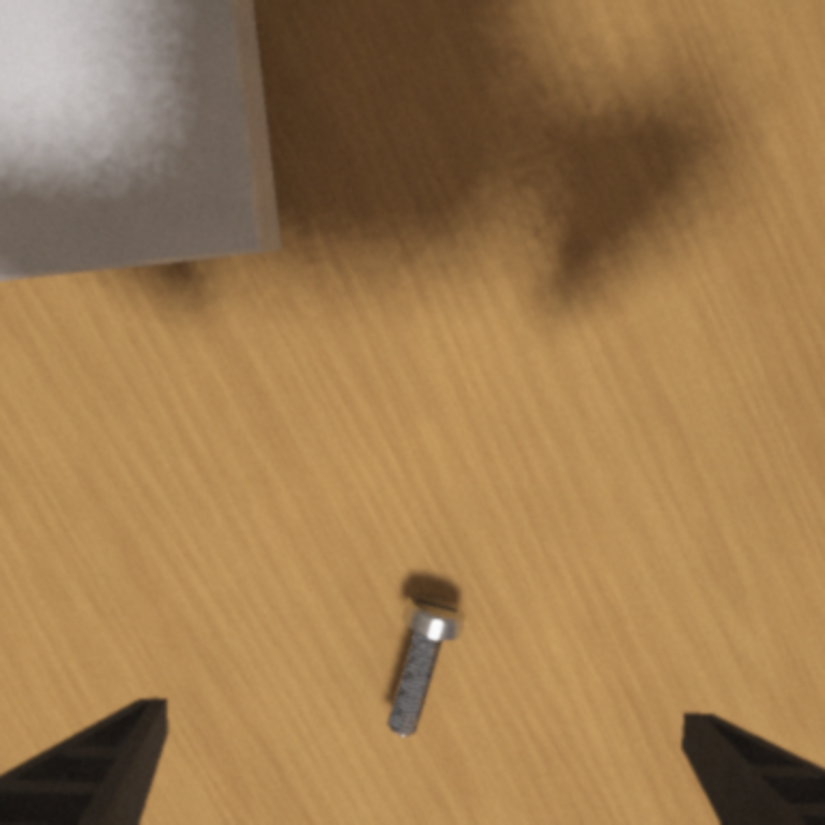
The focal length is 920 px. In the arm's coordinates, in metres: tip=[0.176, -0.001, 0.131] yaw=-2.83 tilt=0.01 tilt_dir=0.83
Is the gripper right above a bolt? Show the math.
Bolt: at (422, 654)
Going straight down, the gripper lands at: (398, 499)
Offset right in the picture ≈ 0.006 m
Offset up in the picture ≈ -0.036 m
Picture right, in the arm's axes = (cos(yaw), sin(yaw)) = (cos(-2.83), sin(-2.83)) = (-0.952, -0.307)
Picture up, in the arm's axes = (-sin(yaw), cos(yaw)) = (0.307, -0.952)
Move = offset right × picture right + offset up × picture up = 0.006 × (-0.952, -0.307) + (-0.036) × (0.307, -0.952) = (-0.017, 0.032) m
Target = tip + move = (0.176, -0.001) + (-0.017, 0.032) = (0.159, 0.031) m
Distance to move = √((-0.017)² + 0.032²) = 0.036 m
Lined up (within 0.02 m)? 0.036 ≥ 0.02, so no
